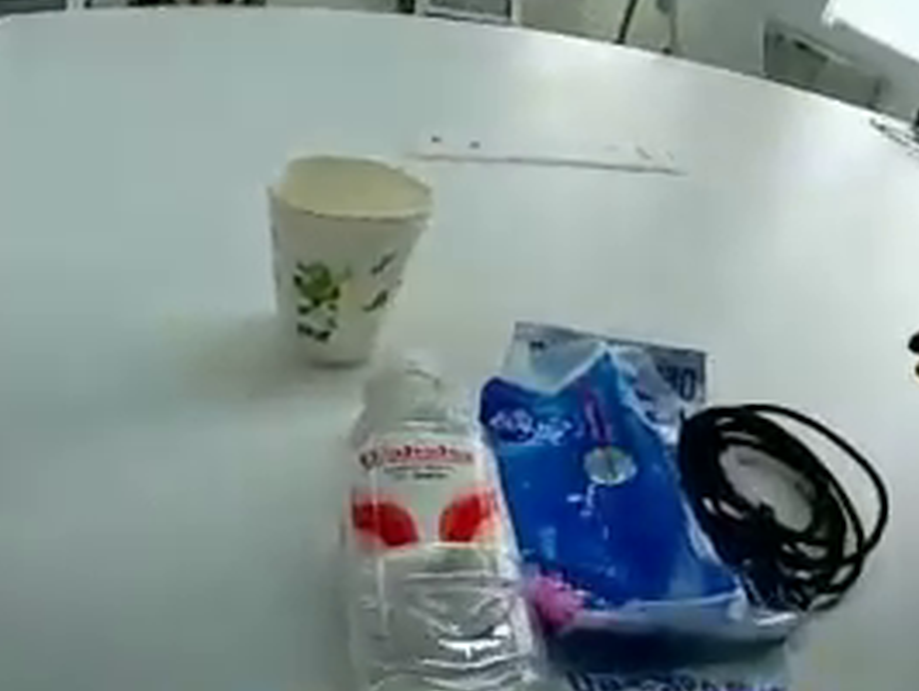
quick one: in the image, would the blue plastic packet go down or up to get to the white power strip? Answer: up
The spot occupied by the blue plastic packet at <613, 492> is where the paper cup at <343, 250> needs to end up; what move in the camera's left/right, up/down and forward/back directions gets it there? Report lengths in cm. Answer: right: 11.0 / down: 9.8 / back: 1.3
Based on the image, is the paper cup less than 14 cm across? Answer: yes
In the frame, is the paper cup to the right or to the left of the white power strip? Answer: left
